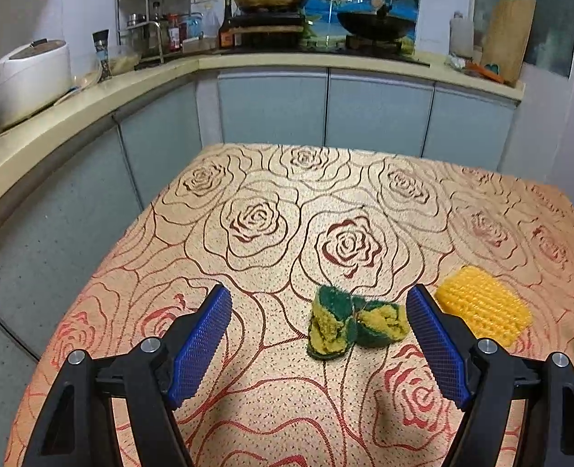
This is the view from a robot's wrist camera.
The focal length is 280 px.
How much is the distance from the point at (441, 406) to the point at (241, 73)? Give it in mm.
934 mm
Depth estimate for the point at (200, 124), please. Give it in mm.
913 mm
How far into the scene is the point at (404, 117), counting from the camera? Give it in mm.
826 mm
